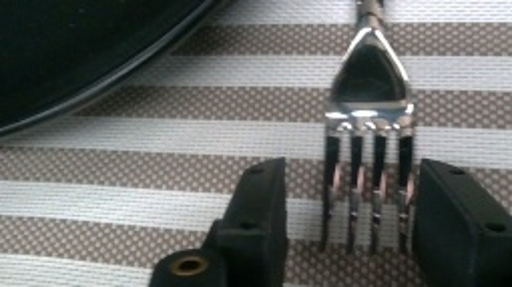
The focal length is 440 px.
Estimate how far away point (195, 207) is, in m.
0.12
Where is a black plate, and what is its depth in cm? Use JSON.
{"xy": [27, 17], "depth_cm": 14.5}
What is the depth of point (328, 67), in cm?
13.2
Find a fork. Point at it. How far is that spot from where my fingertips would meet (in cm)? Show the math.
Where the fingertips would meet: pixel (343, 201), depth ≈ 11.2 cm
Fork: pixel (370, 105), depth ≈ 11.8 cm
Forward = object depth - fingertip depth = 11.8 - 11.2 = 0.6 cm
Right of the fingertips ≈ 0.8 cm
Down from the fingertips ≈ -2.6 cm
Total distance = sqrt(forward^2 + right^2 + down^2) = sqrt(0.6^2 + 0.8^2 + (-2.6)^2) = 2.8 cm
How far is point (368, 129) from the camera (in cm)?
11.7
